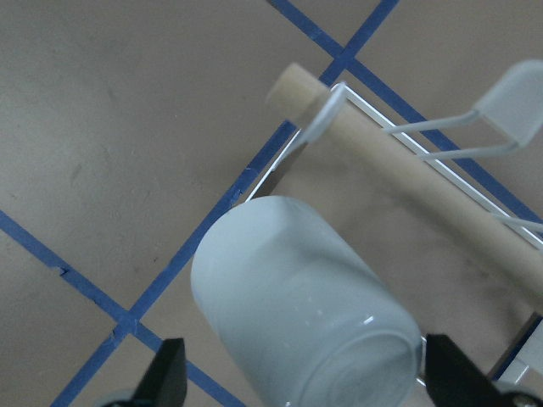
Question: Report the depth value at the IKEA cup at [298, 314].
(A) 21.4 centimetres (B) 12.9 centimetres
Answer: B

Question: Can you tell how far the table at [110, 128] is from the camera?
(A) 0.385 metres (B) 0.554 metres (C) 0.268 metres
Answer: C

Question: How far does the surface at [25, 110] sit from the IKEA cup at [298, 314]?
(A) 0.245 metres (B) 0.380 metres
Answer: A

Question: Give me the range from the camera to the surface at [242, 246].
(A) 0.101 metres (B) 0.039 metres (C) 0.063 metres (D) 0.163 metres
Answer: D

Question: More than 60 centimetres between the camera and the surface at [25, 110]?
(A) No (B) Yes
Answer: A

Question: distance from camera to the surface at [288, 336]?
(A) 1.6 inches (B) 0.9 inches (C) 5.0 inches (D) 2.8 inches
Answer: C

